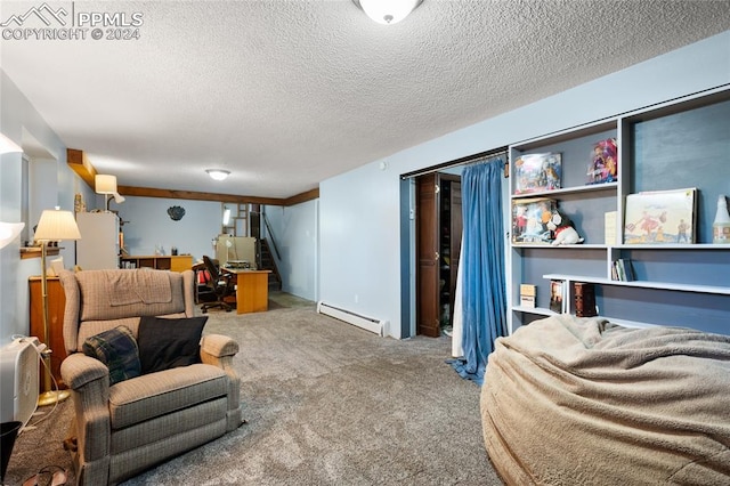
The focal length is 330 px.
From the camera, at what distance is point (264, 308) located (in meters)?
6.16

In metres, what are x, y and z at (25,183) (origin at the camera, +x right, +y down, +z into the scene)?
(-3.39, -0.60, 3.26)

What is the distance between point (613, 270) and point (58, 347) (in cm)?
443

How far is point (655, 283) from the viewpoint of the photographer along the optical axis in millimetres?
2131

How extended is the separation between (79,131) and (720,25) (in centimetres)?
533

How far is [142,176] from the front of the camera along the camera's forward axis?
5.91 m

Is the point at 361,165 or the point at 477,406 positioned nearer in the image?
the point at 477,406

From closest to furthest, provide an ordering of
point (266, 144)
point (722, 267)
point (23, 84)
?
point (722, 267) → point (23, 84) → point (266, 144)

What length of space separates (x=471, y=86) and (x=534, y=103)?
0.69 meters

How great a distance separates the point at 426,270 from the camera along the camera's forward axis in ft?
14.9

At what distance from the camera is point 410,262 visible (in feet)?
14.7

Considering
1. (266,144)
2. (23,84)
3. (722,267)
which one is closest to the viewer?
(722,267)

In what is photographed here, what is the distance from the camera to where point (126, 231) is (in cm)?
735

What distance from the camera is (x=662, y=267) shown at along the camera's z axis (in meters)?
2.17

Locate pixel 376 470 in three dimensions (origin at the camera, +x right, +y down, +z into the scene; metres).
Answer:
(0.07, 1.25, 1.80)

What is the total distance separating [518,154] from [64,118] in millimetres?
4304

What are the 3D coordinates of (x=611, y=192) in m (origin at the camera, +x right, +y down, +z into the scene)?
(1.83, -0.38, 2.42)

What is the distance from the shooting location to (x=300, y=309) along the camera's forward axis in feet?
20.6

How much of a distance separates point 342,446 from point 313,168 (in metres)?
4.08

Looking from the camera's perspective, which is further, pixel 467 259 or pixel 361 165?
pixel 361 165

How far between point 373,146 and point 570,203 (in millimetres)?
2288

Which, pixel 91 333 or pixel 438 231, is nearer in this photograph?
pixel 91 333

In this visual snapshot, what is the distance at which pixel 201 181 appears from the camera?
6414mm
